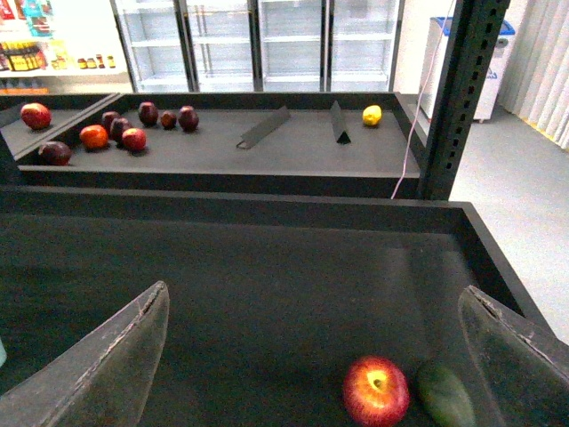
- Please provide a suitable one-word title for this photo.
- Produce
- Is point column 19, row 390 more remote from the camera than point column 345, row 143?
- nope
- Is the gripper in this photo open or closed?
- It is open.
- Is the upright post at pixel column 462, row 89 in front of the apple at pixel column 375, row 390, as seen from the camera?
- nope
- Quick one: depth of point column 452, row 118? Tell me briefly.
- Roughly 654 millimetres from the viewpoint.
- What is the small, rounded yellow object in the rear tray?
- It appears to be a lemon.
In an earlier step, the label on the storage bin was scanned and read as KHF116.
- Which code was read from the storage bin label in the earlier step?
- KHF116
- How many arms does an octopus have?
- Eight arms
